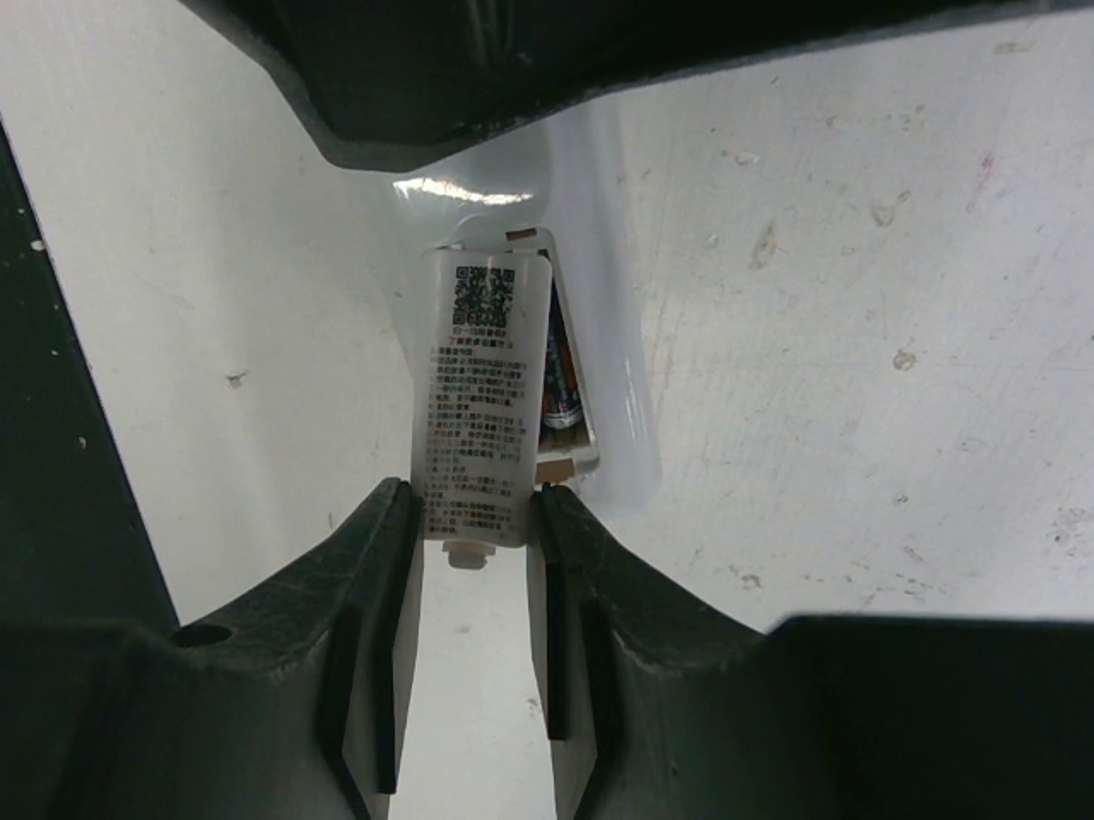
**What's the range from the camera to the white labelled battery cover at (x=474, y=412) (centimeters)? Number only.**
13.9

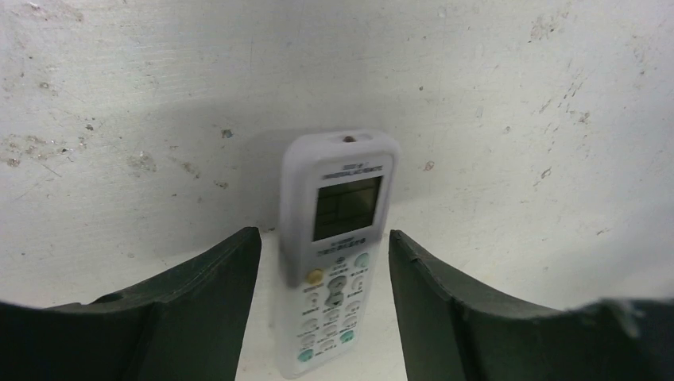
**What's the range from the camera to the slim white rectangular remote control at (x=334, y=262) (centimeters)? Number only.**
15.2

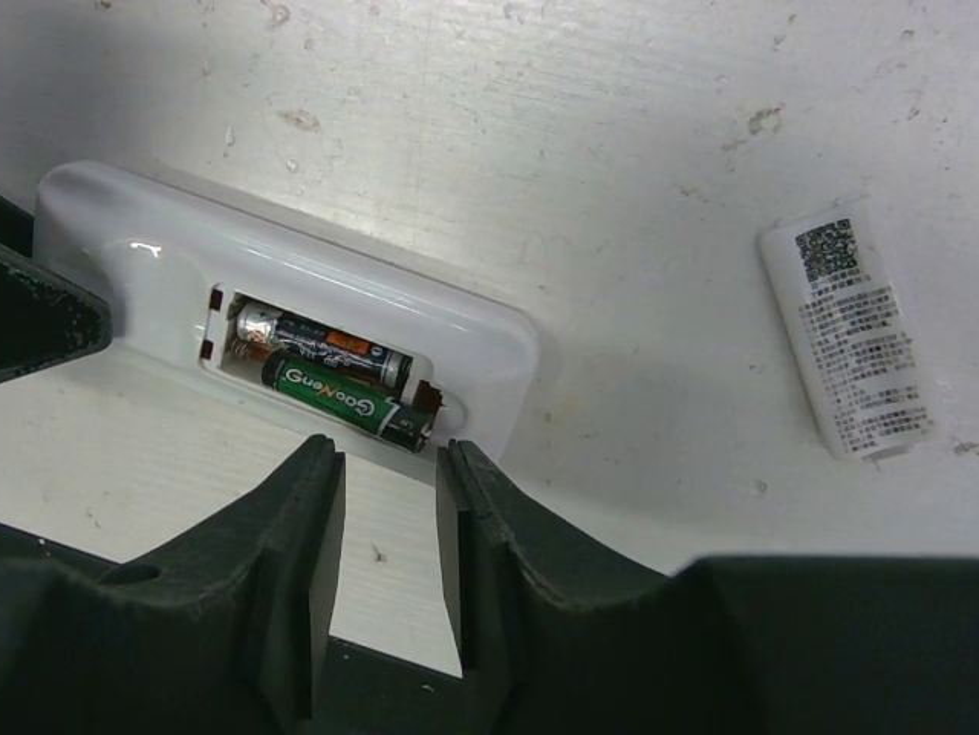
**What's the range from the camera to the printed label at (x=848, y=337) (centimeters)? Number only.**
14.5

